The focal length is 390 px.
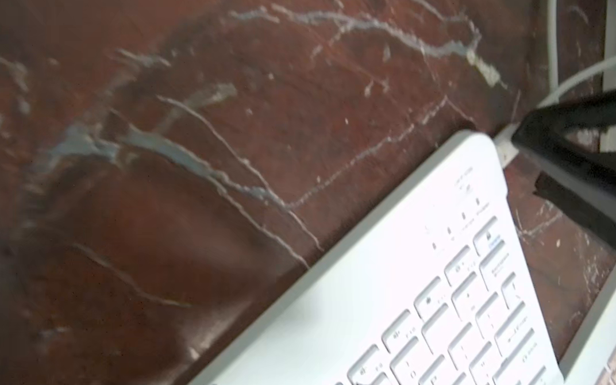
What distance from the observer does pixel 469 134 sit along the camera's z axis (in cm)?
13.8

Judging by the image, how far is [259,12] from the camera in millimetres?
98

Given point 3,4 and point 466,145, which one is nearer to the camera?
point 3,4

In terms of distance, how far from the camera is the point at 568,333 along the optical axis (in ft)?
0.695

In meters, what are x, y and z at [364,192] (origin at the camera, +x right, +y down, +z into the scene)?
(0.018, 0.000, 0.126)

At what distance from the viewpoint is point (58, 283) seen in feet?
0.278

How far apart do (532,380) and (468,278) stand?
0.263 ft

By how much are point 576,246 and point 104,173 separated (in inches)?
8.44

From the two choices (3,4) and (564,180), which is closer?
(3,4)

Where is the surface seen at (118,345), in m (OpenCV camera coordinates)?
(-0.047, 0.035, 0.094)

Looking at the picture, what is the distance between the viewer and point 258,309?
0.113 meters

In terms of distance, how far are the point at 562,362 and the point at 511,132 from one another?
133mm

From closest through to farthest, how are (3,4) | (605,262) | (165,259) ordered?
(3,4) < (165,259) < (605,262)

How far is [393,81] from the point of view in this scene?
12.3 cm

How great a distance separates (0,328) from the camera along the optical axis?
0.081 metres

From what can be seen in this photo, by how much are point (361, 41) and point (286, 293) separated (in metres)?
0.074

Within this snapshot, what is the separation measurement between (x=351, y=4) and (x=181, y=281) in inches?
3.40

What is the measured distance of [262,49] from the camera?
0.100 meters

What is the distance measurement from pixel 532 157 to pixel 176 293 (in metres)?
0.121

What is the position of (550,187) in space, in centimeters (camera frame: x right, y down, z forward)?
(9.4, -0.2, 15.8)

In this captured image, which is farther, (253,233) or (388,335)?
(388,335)

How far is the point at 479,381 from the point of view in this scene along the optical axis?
0.172 m

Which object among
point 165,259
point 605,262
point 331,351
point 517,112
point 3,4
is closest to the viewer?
point 3,4
